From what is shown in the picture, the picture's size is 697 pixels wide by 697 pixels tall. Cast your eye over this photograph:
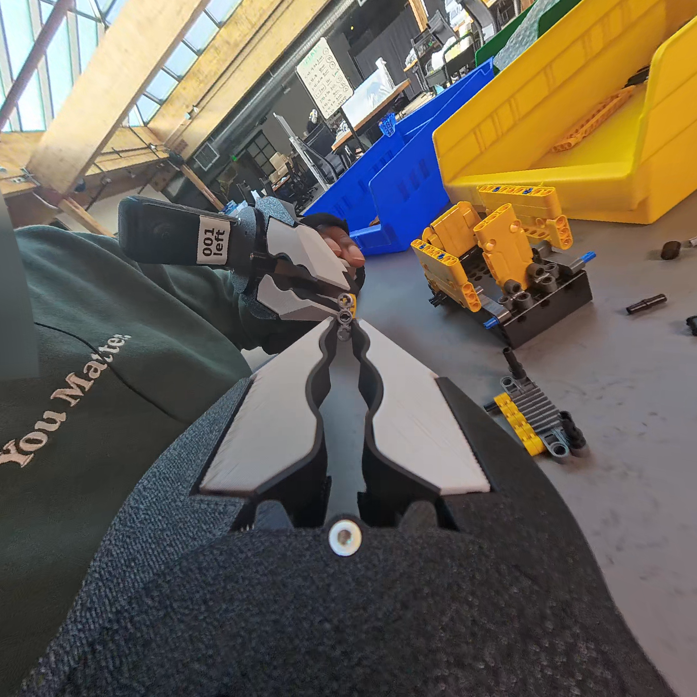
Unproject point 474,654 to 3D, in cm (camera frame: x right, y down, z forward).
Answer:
(1.7, 4.1, 4.0)

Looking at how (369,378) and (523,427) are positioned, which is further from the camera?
(523,427)

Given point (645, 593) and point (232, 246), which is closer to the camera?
point (645, 593)

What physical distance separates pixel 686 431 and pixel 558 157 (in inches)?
12.87

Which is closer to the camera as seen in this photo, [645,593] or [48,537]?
[645,593]

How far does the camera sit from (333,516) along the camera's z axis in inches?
7.83

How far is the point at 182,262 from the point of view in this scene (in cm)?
23.8

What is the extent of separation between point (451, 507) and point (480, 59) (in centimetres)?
79.2

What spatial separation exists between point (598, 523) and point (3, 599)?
29.1 cm

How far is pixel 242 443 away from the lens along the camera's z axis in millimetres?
73

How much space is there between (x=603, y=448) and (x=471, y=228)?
0.592 ft

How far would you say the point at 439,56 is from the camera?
1.887 meters

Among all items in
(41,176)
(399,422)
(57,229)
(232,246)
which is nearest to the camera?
(399,422)

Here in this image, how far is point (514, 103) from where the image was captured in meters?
0.318

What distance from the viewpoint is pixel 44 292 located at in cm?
25.9

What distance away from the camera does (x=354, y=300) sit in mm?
169

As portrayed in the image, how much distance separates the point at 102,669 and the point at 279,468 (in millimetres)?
36

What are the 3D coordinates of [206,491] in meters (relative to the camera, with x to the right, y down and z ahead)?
(-0.031, 0.031, 0.063)

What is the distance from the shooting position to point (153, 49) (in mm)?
3652

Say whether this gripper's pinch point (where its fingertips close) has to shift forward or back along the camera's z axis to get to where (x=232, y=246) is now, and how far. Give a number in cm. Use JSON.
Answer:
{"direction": "forward", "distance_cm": 11.4}

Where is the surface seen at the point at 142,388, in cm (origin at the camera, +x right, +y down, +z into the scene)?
(-17.5, 3.4, 24.8)

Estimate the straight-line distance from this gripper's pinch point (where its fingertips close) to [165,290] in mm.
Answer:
326

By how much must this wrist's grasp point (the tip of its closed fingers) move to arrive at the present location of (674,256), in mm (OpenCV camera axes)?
(192, -40, 20)

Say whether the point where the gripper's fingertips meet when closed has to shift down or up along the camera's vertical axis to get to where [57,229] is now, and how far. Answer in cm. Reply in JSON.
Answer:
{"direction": "up", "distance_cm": 11.2}

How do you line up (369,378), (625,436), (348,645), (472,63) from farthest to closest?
(472,63), (625,436), (369,378), (348,645)

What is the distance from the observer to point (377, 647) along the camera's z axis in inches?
1.57

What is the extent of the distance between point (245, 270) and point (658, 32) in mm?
511
